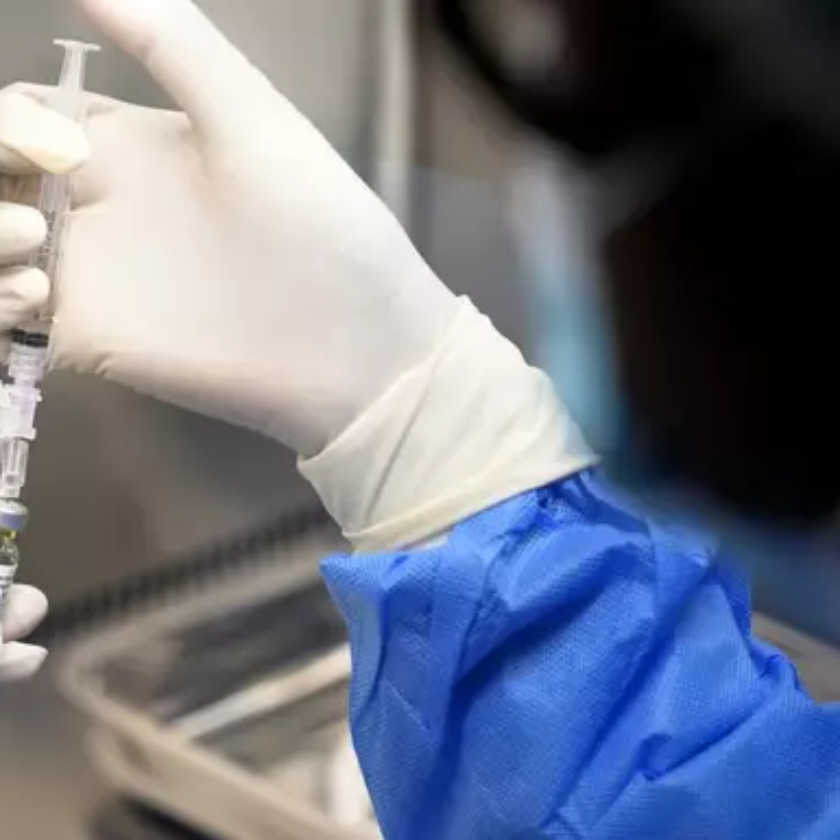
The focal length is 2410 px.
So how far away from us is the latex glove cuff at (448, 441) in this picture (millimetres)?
615 mm
